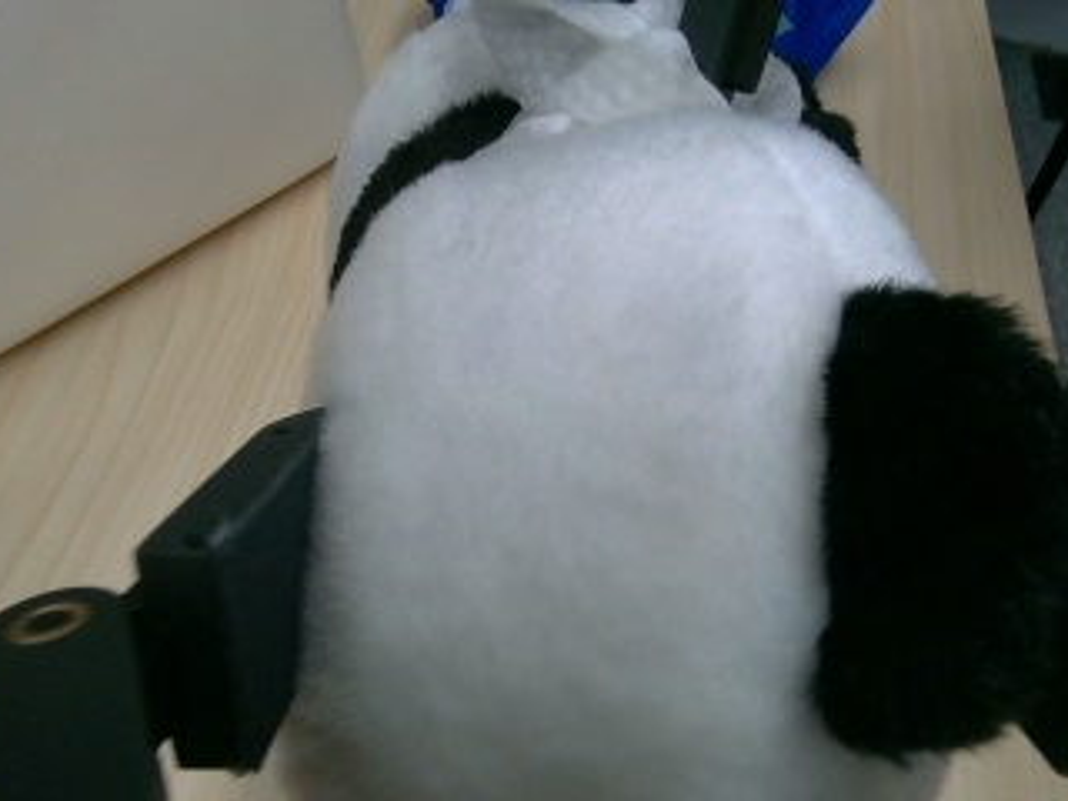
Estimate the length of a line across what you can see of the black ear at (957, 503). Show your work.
True size ≈ 3.7 cm
Opposite edges: (947, 748), (966, 298)
Size in the image = √((966 − 947)² + (748 − 298)²) = 450 px
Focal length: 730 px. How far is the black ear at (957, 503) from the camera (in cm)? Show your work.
Distance from the camera = focal length × true size ÷ size in the image = 730 × 3.7 ÷ 450 = 6.0 cm
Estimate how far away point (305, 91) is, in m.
0.29
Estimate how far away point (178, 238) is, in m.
0.30
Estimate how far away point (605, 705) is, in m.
0.07
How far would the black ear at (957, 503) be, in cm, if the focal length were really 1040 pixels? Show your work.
Distance from the camera = focal length × true size ÷ size in the image = 1040 × 3.7 ÷ 450 = 8.6 cm
